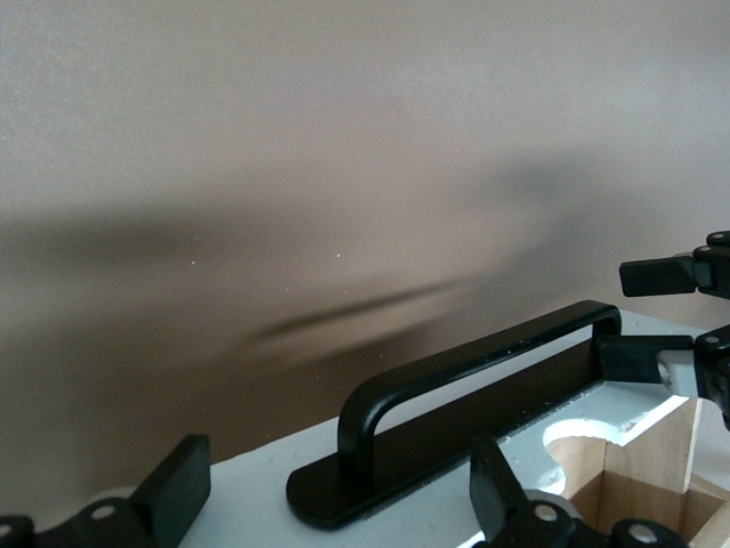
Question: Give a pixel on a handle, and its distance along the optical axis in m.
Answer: (x=456, y=377), 0.17 m

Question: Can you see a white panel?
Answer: Yes.

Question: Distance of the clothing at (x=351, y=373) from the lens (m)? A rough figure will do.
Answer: I don't see any clothing in this image.

